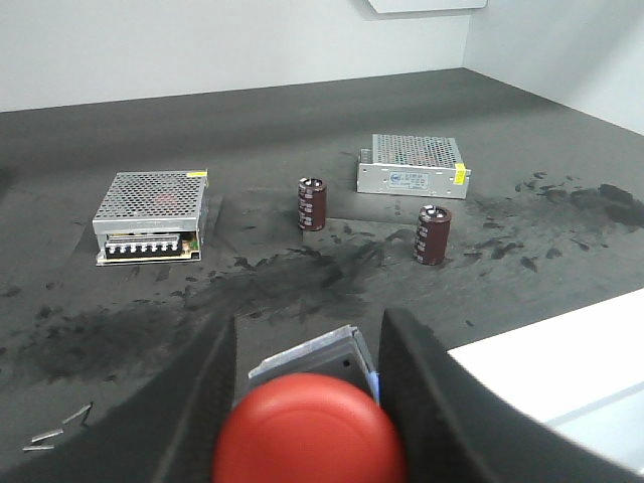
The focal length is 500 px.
Q: What distance is there between pixel [185, 209] and pixel [366, 266]? Give it in centimetres. Answer in JSON.
A: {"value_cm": 19}
Q: Quick one: pixel [354, 400] or pixel [366, 266], which is farther out from the camera? Answer in JSON.
A: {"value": "pixel [366, 266]"}
Q: Is pixel [185, 209] more distant from the camera than 120 cm? Answer in JSON.
A: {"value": false}
Q: What distance is pixel [323, 245] from the camera at? Give it in centimetres. Answer in JSON.
A: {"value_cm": 51}
